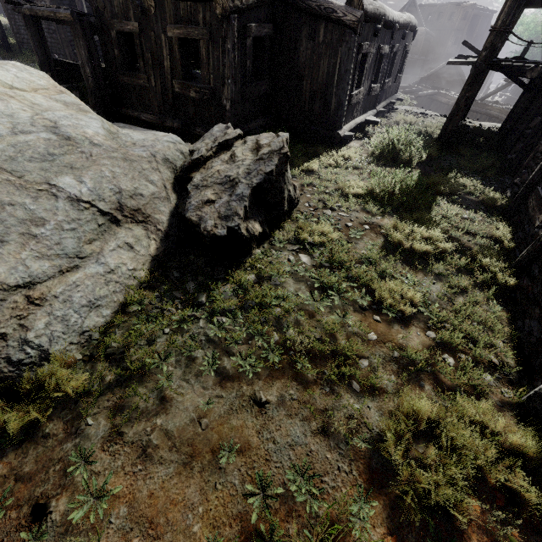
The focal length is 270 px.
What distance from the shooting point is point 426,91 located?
28.2 m

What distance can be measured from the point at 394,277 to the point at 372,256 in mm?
503

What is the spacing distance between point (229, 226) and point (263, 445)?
2.55m

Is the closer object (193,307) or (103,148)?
(193,307)

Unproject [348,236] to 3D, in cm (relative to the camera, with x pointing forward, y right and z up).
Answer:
(499, 143, 63)

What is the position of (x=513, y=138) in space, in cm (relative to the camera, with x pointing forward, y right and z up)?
(948, 848, 463)

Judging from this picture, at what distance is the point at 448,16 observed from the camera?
134 feet

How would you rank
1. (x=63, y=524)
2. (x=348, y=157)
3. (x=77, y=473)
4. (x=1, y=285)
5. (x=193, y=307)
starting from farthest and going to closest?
(x=348, y=157) → (x=193, y=307) → (x=1, y=285) → (x=77, y=473) → (x=63, y=524)

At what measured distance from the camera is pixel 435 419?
256cm

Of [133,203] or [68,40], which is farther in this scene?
[68,40]

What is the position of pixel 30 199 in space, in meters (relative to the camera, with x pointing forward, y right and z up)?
(3.00, -2.66, 0.79)

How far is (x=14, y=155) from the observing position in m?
3.24

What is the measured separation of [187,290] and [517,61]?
11805 mm

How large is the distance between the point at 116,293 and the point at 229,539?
8.90 ft

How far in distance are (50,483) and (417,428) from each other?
122 inches

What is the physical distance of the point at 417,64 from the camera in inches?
1829

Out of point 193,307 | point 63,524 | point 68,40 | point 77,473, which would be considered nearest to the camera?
point 63,524

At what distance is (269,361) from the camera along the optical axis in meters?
3.01

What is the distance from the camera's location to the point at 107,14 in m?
7.52

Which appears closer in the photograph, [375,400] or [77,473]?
[77,473]

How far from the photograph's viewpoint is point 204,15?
20.6ft

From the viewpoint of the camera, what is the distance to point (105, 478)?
7.04ft

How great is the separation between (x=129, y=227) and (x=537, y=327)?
17.5 ft
